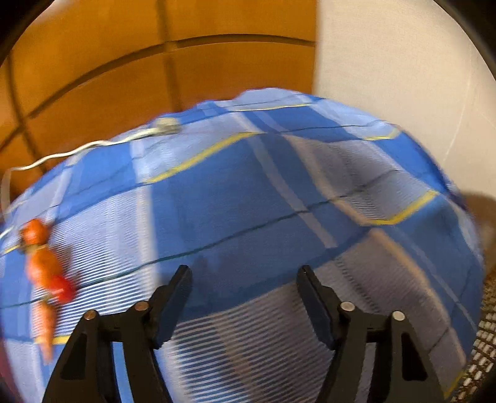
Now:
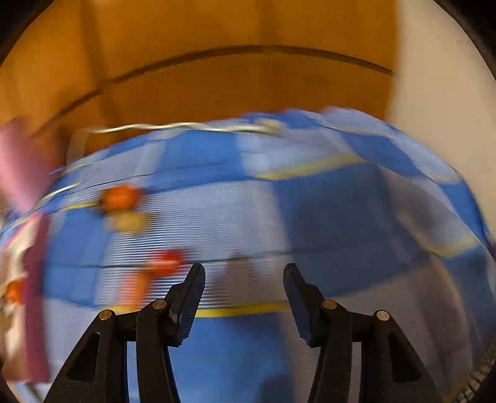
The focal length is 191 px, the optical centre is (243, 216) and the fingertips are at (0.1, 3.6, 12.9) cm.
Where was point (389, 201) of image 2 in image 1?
[306, 175]
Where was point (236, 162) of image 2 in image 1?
[128, 172]
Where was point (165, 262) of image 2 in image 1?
[58, 290]
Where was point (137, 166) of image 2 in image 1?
[53, 197]
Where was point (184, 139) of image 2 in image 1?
[89, 159]
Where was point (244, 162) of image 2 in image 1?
[134, 170]
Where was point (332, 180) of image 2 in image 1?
[221, 166]
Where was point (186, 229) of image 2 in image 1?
[78, 254]
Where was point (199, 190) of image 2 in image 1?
[91, 210]
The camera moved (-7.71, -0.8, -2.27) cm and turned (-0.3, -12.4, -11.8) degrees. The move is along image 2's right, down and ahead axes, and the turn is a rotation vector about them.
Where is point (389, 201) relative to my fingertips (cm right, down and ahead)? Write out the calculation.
In image 1: (306, 175)
Lens distortion: too large to triangulate
Depth by eye: about 18.9 cm
Right of the camera: about 18.3 cm
Down from the camera: about -2.0 cm
From the fingertips = (right, down, depth) - fingertips = (18.3, -2.0, 18.9) - (0.1, 3.6, 12.9) = (18.2, -5.6, 6.0) cm
Would the fingertips close on that exact spot? no
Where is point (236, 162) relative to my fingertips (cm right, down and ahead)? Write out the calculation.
In image 1: (128, 172)
Lens distortion: too large to triangulate
Depth by eye: about 25.7 cm
Right of the camera = (x - centre x) * depth / focal length = (236 - 243) * 25.7 / 191 = -0.9 cm
Down from the camera = (y - centre y) * depth / focal length = (162 - 216) * 25.7 / 191 = -7.3 cm
From the fingertips = (right, down, depth) - fingertips = (-0.9, -7.3, 25.7) - (0.1, 3.6, 12.9) = (-1.0, -10.9, 12.8) cm
Would the fingertips close on that exact spot? no
